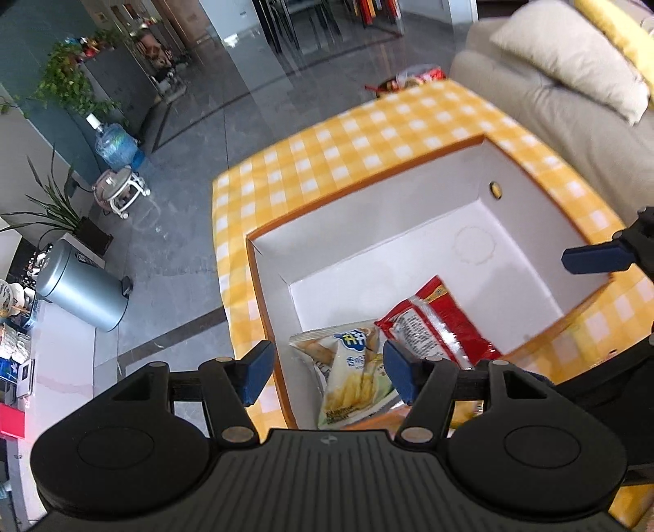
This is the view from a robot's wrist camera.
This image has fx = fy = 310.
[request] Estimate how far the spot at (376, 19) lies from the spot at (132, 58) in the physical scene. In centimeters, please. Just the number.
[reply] 248.8
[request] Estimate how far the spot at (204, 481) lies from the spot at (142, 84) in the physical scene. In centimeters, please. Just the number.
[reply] 344.2
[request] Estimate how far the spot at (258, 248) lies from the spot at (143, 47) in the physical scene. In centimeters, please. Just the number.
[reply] 472.4
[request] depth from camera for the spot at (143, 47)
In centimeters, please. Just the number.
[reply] 277.0
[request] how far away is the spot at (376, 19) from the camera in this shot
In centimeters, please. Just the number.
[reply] 198.3
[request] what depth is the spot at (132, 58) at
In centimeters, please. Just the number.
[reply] 208.5
